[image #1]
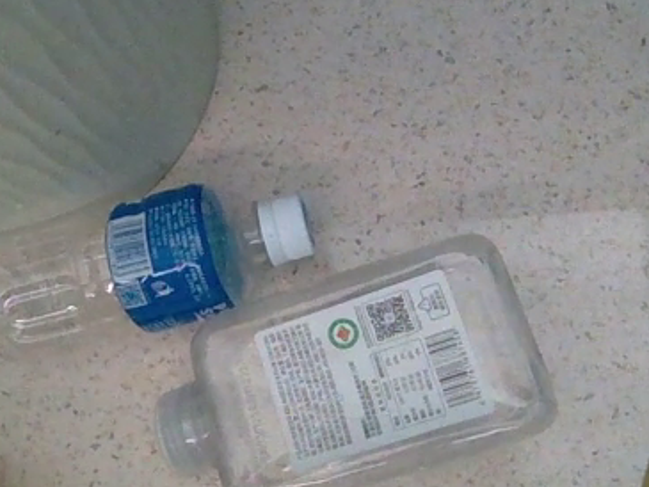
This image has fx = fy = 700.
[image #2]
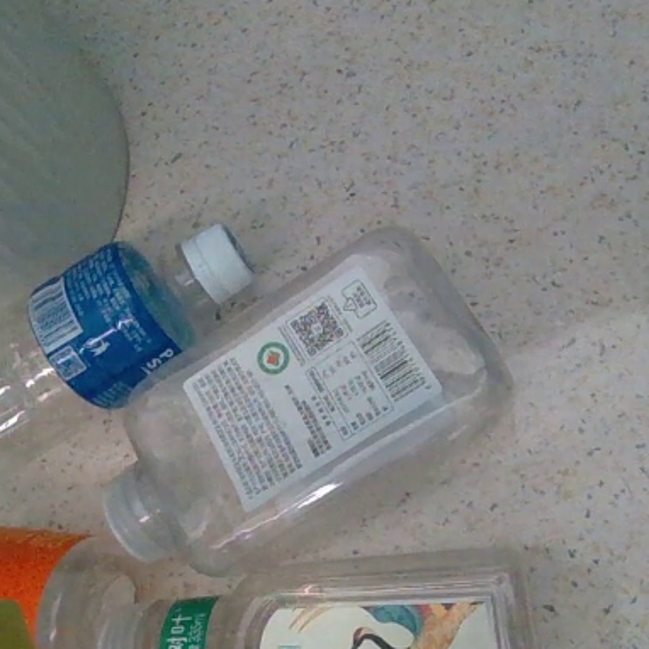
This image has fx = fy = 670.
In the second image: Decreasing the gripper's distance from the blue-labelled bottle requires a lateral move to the left.
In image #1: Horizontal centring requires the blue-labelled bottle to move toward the right.
